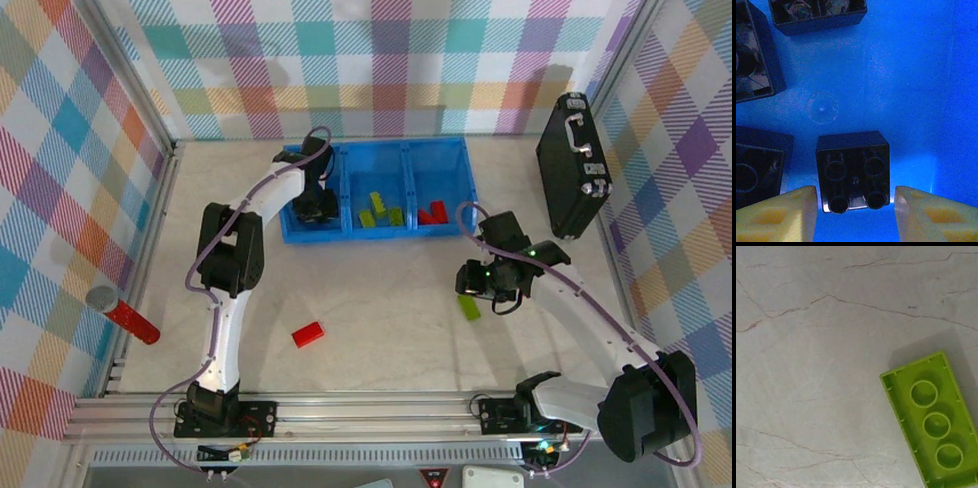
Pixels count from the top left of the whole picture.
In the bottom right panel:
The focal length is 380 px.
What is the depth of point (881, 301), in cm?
18.4
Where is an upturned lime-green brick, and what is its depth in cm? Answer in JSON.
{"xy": [938, 423], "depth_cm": 17.8}
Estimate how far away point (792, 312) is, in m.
0.197
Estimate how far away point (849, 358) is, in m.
0.193
